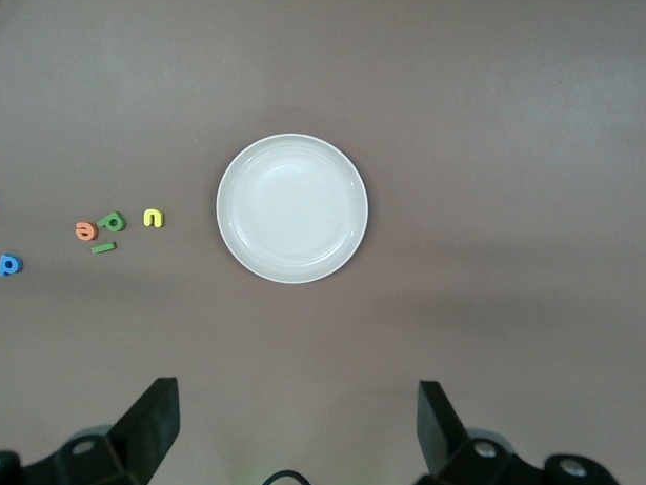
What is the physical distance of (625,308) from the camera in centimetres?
57.9

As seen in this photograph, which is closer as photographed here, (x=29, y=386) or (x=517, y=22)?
(x=517, y=22)

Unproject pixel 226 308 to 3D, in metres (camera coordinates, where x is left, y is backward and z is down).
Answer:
(0.139, -0.592, 0.096)

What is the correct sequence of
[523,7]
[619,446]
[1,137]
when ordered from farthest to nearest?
[619,446], [1,137], [523,7]

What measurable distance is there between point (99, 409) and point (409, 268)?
0.523m

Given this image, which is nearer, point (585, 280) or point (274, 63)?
point (274, 63)

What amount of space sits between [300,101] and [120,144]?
246 millimetres

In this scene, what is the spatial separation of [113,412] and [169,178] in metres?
0.380

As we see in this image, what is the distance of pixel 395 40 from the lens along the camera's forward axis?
0.508 metres

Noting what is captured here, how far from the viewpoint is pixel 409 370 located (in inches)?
23.85

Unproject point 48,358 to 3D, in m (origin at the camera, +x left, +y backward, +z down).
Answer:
(0.413, -0.613, 0.174)

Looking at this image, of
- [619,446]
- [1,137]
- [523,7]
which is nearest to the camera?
[523,7]

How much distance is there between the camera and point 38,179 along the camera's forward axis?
1.814ft

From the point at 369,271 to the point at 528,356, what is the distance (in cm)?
27.3

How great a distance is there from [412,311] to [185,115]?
0.412m

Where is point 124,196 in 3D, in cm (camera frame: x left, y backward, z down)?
(27.1, -55.7, -6.3)

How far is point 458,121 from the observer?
529 mm

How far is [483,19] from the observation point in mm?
501

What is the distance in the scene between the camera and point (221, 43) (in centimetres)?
51.1

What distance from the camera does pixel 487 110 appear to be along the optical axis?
52.5 cm

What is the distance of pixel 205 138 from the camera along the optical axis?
538mm

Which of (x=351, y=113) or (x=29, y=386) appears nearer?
(x=351, y=113)

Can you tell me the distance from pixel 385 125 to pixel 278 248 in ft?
0.718
